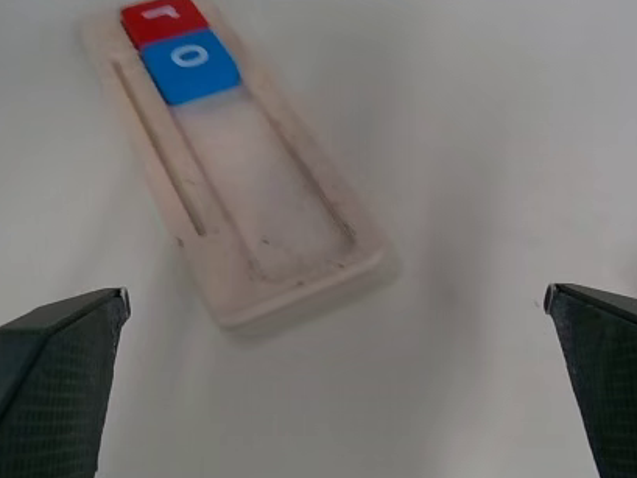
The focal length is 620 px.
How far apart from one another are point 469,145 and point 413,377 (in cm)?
10.1

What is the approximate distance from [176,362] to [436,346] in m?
0.078

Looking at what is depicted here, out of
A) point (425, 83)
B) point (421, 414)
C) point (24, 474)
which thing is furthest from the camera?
point (425, 83)

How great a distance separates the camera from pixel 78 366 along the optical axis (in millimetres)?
81

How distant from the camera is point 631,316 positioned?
8.0 centimetres

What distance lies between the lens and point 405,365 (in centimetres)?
17.9

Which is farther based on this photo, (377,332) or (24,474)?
(377,332)

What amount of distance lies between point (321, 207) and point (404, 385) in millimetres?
71

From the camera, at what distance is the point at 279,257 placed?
0.201m

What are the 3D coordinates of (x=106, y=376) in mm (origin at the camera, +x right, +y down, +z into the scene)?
(-33, 21, 94)

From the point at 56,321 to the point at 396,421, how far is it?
0.112 meters

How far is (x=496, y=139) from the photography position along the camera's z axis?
0.782ft

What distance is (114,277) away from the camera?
20.1 cm

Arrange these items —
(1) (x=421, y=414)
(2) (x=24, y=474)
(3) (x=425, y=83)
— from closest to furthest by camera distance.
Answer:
1. (2) (x=24, y=474)
2. (1) (x=421, y=414)
3. (3) (x=425, y=83)

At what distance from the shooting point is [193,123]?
0.244m

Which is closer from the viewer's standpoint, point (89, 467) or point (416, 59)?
point (89, 467)

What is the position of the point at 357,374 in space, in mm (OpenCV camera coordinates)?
(11, 39, 178)

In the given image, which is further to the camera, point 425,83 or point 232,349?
point 425,83

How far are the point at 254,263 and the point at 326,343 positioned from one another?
36 mm

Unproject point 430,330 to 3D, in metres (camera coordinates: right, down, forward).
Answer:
(0.034, 0.028, 0.187)

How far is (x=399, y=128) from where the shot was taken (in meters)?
0.242

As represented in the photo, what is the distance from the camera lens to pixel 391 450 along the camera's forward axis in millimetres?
162
